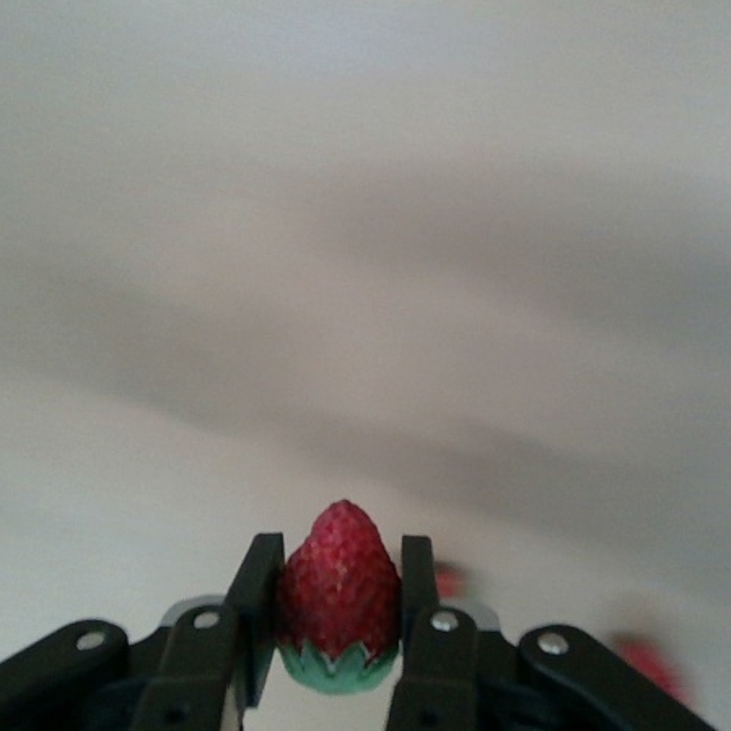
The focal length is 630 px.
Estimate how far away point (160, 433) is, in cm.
26.2
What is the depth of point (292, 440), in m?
0.26
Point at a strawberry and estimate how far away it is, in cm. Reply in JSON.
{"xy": [337, 601], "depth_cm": 12.4}
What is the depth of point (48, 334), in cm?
24.9
